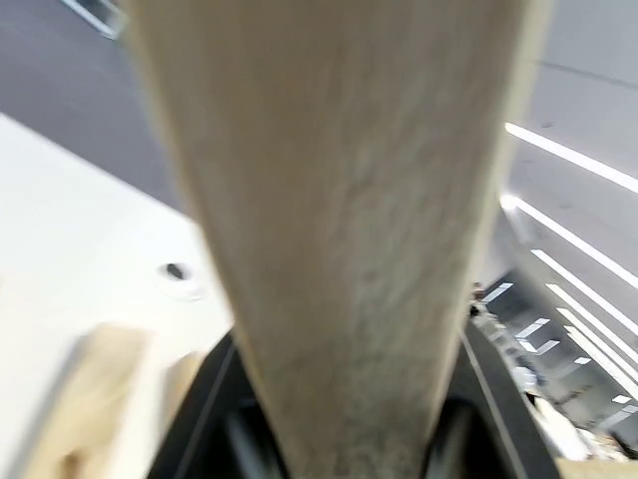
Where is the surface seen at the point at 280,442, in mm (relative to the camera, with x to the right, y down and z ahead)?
(-9, 37, 59)

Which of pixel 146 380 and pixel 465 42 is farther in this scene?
pixel 146 380

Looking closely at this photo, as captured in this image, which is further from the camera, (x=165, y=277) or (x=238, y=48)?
(x=165, y=277)

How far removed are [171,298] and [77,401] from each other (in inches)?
5.57

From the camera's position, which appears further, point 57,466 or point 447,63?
point 57,466

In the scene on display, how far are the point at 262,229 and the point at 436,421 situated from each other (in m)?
0.05

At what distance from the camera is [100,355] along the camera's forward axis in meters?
0.24

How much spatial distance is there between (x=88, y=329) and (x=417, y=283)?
29.0cm

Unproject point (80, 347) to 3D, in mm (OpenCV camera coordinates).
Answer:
(-189, 71, 229)

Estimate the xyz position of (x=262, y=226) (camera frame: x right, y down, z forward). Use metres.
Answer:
(-0.010, -0.004, 0.045)

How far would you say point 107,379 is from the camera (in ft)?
0.75

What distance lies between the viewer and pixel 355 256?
47mm

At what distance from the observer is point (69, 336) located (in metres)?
0.23

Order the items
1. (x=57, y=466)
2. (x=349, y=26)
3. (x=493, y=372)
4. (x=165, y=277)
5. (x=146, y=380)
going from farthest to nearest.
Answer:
(x=165, y=277), (x=146, y=380), (x=57, y=466), (x=493, y=372), (x=349, y=26)

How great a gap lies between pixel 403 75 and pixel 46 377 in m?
0.28

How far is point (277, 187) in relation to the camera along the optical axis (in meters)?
0.04

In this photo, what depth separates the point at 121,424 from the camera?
21.5 cm

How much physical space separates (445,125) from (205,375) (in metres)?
0.06

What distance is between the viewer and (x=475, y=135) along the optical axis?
0.04 meters

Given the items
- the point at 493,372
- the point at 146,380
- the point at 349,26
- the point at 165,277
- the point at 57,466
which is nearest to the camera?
the point at 349,26

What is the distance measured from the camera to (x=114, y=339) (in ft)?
0.83

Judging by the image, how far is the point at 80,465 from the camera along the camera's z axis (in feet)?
0.60

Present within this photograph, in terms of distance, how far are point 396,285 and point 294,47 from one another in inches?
1.41
